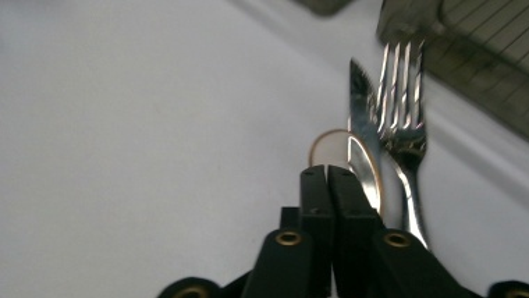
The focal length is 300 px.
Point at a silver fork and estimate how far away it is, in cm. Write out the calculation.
Pixel: (398, 117)
Opposite edges: (383, 145), (426, 143)
Size in the image = √((426 - 383)² + (145 - 143)²) = 43 px
Real size ≈ 2.1 cm
Depth = focal length × real size / size in the image = 300 × 2.1 / 43 = 14.7 cm
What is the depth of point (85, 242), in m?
0.136
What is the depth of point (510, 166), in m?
0.139
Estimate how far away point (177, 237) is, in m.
0.134
